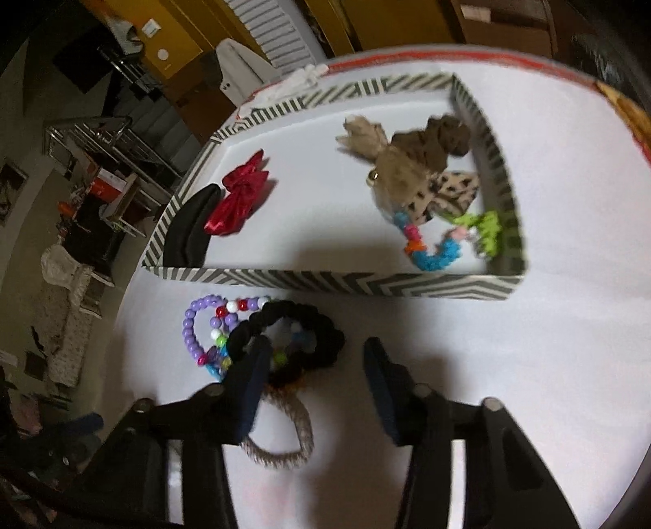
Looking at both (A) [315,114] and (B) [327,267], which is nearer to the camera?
(B) [327,267]

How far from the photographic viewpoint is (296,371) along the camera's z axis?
0.135m

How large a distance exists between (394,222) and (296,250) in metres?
0.075

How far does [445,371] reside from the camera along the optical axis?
115mm

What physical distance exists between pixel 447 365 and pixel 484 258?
0.066 m

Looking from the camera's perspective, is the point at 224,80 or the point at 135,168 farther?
the point at 135,168

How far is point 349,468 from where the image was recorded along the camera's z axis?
0.367 ft

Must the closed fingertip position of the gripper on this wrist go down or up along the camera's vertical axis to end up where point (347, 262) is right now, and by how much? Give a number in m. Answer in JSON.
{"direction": "up", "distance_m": 0.047}

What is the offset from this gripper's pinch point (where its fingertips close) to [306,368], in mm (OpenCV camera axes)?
(-6, 15, 7)

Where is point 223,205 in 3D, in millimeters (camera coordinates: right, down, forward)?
(-90, -72, 227)

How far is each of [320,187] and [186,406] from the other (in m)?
0.191

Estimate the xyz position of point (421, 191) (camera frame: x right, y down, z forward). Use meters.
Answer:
(0.063, -0.051, 0.131)

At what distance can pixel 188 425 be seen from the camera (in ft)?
0.201

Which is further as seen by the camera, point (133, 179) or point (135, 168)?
point (133, 179)

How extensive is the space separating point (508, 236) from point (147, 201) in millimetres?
3021

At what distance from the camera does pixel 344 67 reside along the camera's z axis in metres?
0.332

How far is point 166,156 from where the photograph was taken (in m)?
1.912

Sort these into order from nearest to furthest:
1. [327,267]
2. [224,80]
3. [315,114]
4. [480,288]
[480,288] → [327,267] → [315,114] → [224,80]

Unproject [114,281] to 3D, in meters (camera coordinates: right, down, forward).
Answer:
(-2.366, 0.040, 2.245)

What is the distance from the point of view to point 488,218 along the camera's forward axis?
0.116 m

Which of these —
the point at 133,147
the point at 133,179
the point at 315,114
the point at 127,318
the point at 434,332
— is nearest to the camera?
the point at 434,332

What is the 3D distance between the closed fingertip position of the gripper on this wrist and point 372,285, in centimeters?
4.4

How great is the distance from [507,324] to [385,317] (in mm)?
76

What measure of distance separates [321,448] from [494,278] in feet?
0.426

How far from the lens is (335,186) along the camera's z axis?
0.199 metres

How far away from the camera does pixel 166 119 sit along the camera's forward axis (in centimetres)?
201.0

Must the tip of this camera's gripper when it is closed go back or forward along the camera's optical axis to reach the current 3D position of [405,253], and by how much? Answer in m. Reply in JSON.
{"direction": "forward", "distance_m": 0.022}
